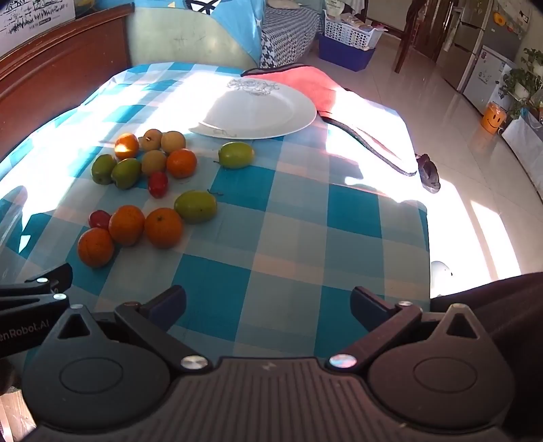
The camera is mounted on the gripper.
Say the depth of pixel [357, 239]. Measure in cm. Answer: That's 22.3 cm.
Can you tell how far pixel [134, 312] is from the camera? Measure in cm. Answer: Estimated at 7.7 cm.
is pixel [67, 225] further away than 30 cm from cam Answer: Nope.
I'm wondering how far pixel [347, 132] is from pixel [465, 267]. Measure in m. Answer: They're about 0.669 m apart.
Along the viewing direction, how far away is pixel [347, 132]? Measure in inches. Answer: About 12.8 in from the camera.
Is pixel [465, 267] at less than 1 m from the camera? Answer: Yep.
